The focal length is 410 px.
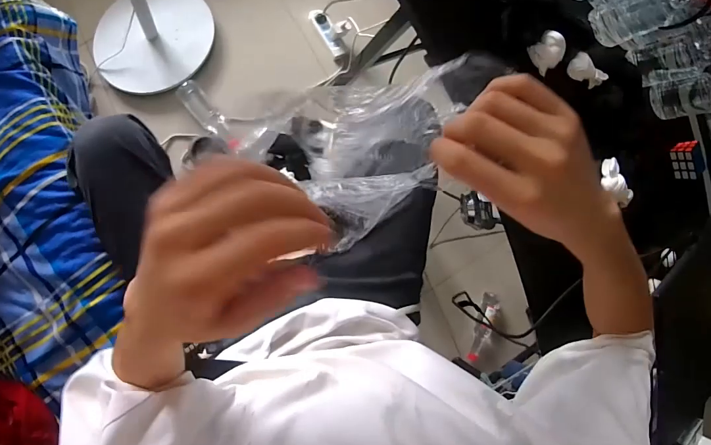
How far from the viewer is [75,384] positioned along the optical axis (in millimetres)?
307

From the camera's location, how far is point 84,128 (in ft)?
1.455

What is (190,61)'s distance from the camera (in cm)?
99.4

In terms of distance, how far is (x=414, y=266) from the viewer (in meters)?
0.630

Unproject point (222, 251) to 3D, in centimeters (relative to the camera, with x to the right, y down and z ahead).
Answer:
(-5.9, 1.2, 17.2)

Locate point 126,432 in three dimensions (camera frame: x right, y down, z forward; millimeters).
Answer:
(-174, 162, 245)

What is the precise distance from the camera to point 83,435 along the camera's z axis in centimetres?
26.0

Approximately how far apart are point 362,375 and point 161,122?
88.3 centimetres

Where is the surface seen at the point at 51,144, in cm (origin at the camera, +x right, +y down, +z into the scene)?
(-46.8, -13.4, 49.6)

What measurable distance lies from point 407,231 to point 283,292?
1.445ft

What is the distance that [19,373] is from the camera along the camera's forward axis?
1.554 ft

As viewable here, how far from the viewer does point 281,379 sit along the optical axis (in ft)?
1.448

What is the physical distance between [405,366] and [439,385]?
0.184 ft

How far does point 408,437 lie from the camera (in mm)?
330

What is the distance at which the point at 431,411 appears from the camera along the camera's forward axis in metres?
0.383
